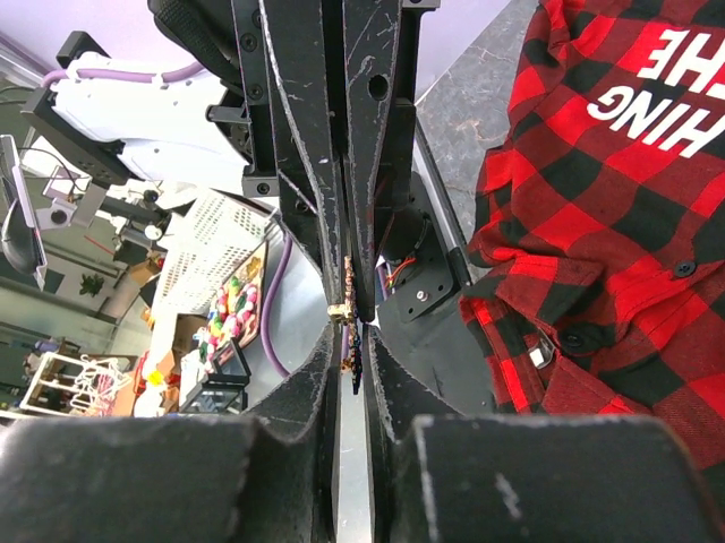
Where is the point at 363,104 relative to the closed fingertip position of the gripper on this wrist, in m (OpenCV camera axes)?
(0.003, -0.080, 0.006)

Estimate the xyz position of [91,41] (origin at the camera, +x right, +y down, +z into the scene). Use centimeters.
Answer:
(-24.3, -20.9, 39.5)

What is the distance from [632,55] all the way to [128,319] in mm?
6191

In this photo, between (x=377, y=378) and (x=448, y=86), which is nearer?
(x=377, y=378)

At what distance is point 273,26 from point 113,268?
6.479 m

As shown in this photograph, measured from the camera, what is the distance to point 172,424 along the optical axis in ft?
0.113

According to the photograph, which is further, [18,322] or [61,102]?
[18,322]

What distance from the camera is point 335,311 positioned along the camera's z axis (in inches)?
5.35

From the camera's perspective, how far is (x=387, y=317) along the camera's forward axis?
0.470 m

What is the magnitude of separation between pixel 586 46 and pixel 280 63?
1.195ft

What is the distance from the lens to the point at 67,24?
57.6 cm

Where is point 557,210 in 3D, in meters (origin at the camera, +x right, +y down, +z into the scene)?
(0.151, -0.047, 0.336)

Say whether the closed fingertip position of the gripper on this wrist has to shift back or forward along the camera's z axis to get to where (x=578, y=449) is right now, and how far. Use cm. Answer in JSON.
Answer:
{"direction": "back", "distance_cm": 11.6}

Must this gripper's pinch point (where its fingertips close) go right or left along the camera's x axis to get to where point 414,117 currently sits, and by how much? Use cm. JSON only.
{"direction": "right", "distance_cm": 2.5}

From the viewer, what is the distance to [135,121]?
35.8 centimetres

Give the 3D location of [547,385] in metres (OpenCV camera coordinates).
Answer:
(0.127, 0.076, 0.300)

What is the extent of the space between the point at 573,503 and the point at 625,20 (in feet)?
1.527

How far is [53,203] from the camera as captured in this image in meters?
0.747

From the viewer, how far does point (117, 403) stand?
3.187 m

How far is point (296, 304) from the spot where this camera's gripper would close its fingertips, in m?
0.518

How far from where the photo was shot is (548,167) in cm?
35.7

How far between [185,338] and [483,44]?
2.500 meters

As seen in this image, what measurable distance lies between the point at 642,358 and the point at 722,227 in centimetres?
8.7

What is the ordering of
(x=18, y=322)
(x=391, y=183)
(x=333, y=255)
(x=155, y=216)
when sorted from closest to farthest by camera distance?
(x=333, y=255) → (x=391, y=183) → (x=155, y=216) → (x=18, y=322)

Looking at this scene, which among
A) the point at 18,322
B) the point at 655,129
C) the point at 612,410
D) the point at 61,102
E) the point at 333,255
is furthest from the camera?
the point at 18,322

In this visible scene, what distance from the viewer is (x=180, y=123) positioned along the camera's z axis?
338 millimetres

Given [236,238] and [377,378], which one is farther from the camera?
[236,238]
